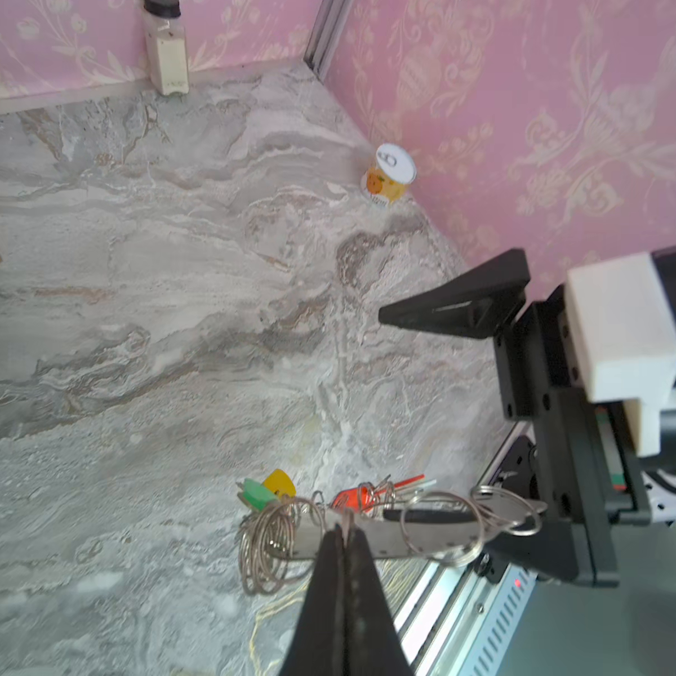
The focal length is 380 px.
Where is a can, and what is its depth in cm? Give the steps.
Location: (393, 170)
Opposite edges: (371, 166), (408, 185)
Size in pixels = √((408 − 371)² + (185 − 166)²) = 42 px
True size ≈ 6.6 cm
Distance = focal length × true size / size in pixels = 380 × 6.6 / 42 = 59.7 cm
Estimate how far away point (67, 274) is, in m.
0.41
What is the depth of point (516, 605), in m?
0.47
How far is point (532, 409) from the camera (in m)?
0.21
